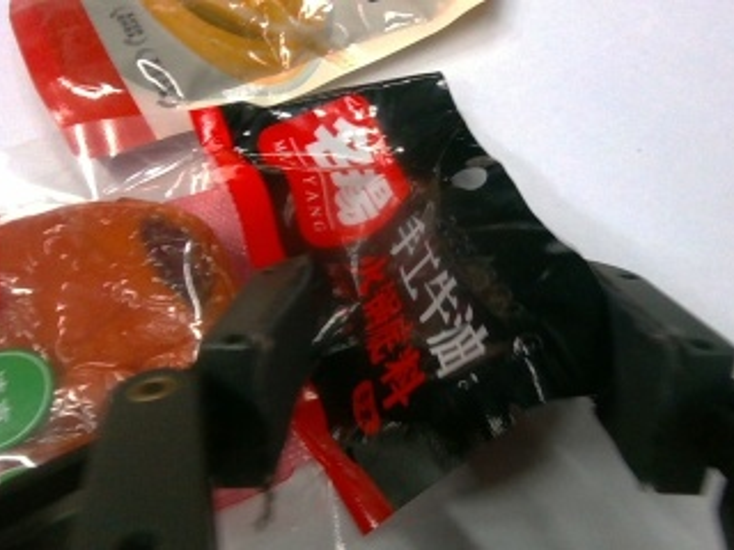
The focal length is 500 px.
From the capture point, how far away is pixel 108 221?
10.5 centimetres

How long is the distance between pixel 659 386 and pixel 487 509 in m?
0.047

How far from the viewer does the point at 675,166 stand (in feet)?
0.440

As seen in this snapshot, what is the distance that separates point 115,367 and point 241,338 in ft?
0.112

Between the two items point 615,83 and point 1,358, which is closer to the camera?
point 1,358

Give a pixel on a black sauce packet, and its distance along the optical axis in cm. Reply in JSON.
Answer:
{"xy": [423, 285], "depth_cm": 8.7}

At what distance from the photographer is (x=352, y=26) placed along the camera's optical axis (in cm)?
14.8

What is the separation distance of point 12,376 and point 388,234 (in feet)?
0.228

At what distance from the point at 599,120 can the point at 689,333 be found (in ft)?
0.318

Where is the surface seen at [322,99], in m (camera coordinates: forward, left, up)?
(0.115, 0.010, 0.040)

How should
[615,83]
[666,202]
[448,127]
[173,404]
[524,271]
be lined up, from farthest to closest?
[615,83]
[666,202]
[448,127]
[524,271]
[173,404]

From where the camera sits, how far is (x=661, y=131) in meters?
0.140

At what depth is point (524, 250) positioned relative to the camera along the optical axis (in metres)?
0.085

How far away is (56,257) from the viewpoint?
99 mm

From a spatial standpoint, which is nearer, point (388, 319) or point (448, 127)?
point (388, 319)

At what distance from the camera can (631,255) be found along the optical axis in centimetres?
12.1

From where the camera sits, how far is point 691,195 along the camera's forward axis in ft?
0.424

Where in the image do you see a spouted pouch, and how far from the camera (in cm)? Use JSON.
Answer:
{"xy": [216, 35], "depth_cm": 14.0}

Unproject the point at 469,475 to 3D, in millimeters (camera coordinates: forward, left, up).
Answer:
(100, -21, -41)

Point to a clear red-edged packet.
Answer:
(53,319)
